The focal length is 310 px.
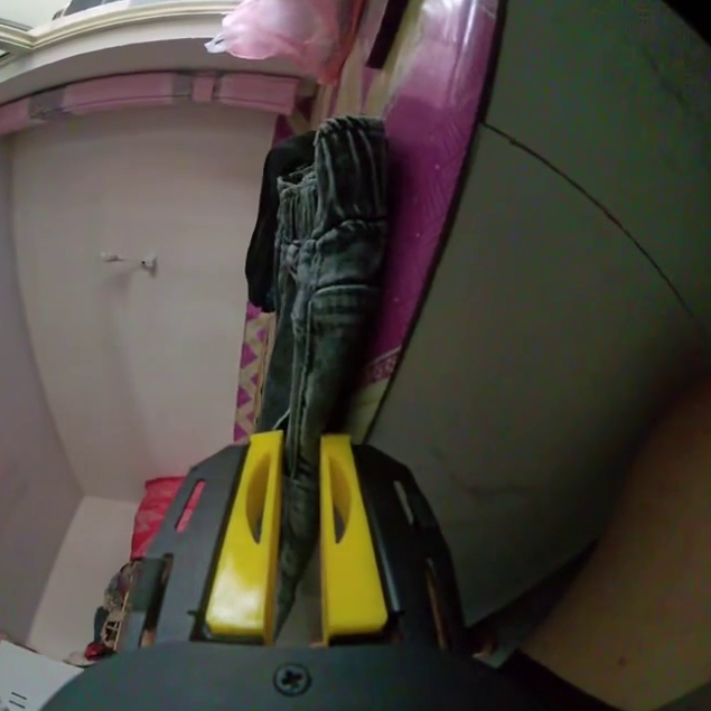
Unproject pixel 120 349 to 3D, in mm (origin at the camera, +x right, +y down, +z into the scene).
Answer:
(-1931, -148, 2201)

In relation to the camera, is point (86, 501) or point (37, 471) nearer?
point (37, 471)

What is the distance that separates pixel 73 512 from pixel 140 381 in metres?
2.267

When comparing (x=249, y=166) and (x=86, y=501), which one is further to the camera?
(x=86, y=501)

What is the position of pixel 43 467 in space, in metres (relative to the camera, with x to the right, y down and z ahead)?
(-3.223, 0.957, 2.088)

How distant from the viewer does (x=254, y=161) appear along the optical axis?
1.860 metres

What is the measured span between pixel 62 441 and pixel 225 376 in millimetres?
2224

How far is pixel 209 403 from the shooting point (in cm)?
265.4

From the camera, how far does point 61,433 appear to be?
2406 mm

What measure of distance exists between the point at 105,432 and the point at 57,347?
105.1 cm

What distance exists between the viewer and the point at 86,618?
63.80 inches

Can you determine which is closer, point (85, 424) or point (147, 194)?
point (147, 194)

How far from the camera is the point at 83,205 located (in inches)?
64.17

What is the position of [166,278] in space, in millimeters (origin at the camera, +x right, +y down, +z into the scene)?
(-1336, -630, 2055)

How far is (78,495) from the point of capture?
270.2 centimetres

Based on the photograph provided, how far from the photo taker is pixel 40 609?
4.627 feet

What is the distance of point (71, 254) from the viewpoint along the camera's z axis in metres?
1.744

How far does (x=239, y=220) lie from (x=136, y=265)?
0.823 metres

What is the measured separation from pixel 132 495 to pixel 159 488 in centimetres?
57.9

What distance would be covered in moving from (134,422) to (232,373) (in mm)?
1205

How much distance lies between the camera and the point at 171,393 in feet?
8.254
